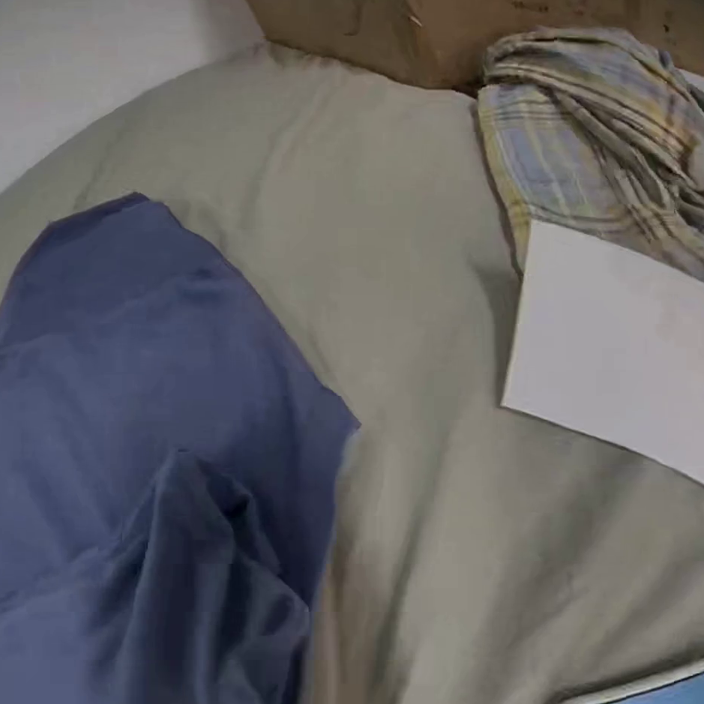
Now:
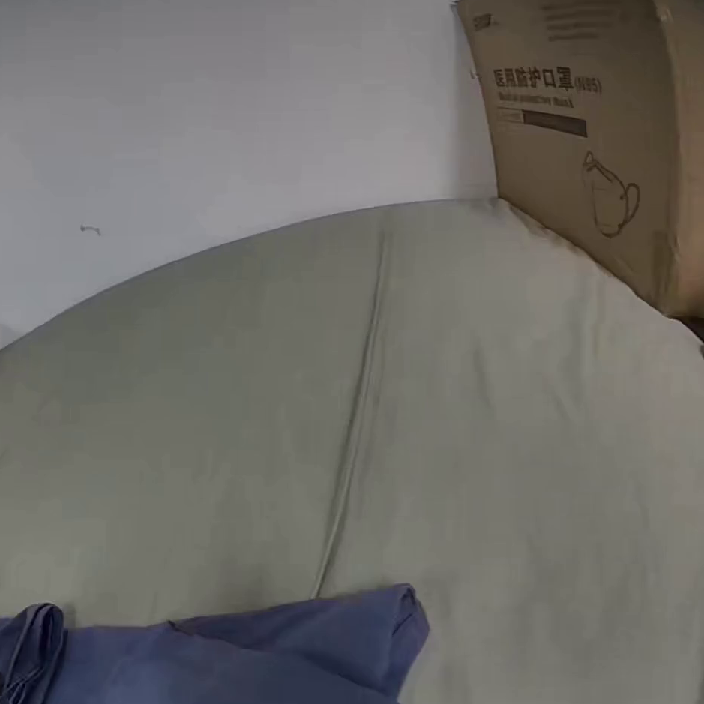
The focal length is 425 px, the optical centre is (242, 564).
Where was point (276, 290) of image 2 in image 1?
[11, 233]
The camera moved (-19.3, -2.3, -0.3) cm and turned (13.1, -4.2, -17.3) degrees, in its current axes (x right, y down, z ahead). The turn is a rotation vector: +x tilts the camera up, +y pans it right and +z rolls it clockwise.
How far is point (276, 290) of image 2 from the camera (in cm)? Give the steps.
Match in image 1: (11, 233)
Lens distortion: too large to triangulate
Depth by eye ≈ 51.9 cm
